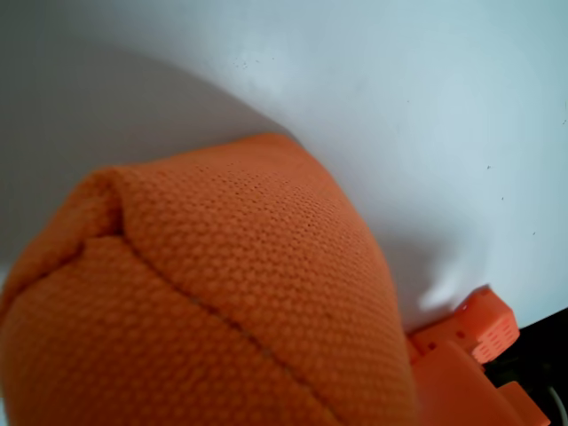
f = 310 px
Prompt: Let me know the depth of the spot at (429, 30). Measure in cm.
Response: roughly 6.6 cm

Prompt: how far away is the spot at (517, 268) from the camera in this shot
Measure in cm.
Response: roughly 15.7 cm

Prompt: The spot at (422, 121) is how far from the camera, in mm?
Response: roughly 80 mm

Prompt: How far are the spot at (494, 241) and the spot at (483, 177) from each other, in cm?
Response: roughly 4.5 cm

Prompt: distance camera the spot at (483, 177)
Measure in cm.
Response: roughly 10.3 cm

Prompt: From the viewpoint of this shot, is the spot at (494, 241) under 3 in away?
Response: no

